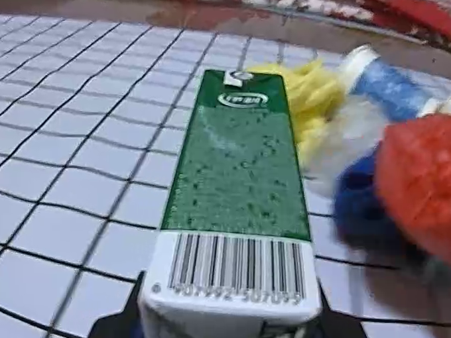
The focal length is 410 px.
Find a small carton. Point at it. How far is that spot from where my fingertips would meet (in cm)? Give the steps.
Where the fingertips would meet: at (223, 282), depth ≈ 13.1 cm
Small carton: at (230, 300), depth ≈ 8.0 cm
Forward = object depth - fingertip depth = 8.0 - 13.1 = -5.1 cm
Right of the fingertips ≈ 0.2 cm
Down from the fingertips ≈ -0.9 cm
Straight-line distance = √(forward² + right² + down²) = √((-5.1)² + 0.2² + (-0.9)²) = 5.2 cm
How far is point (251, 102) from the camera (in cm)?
15.5
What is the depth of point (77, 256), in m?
0.19
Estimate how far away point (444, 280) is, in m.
0.20
